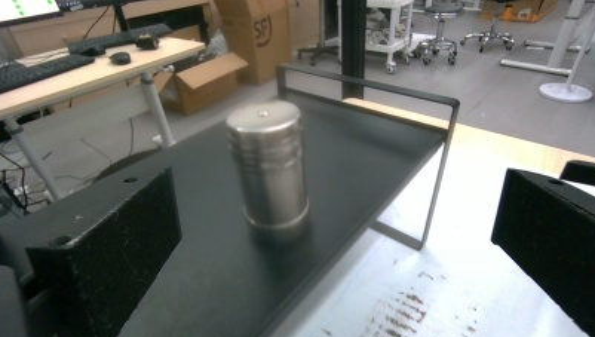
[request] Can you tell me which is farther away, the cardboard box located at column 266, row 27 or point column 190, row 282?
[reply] cardboard box located at column 266, row 27
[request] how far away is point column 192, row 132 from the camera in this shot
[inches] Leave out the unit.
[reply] 81.0
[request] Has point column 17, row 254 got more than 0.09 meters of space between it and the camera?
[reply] yes
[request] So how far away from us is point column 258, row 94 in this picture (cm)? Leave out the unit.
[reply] 249.6
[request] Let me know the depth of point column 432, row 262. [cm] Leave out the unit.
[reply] 35.8
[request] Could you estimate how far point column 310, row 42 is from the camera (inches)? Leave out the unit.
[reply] 130.7
